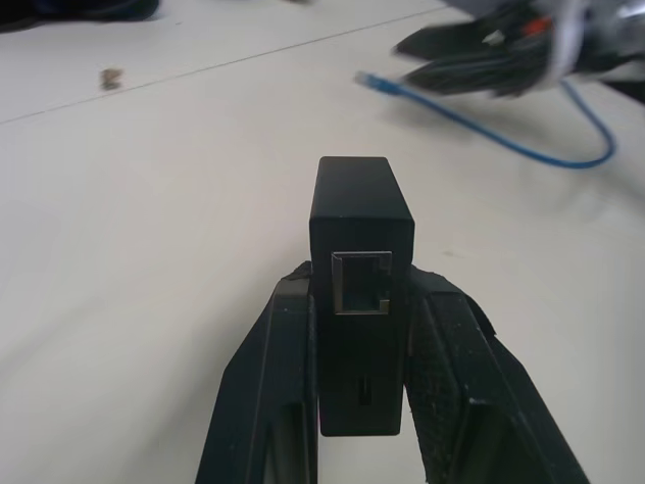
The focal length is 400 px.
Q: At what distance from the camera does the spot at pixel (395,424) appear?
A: 9.1cm
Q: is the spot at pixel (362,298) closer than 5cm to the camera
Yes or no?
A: No
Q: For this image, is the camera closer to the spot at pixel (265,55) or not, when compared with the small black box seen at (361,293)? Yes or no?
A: No
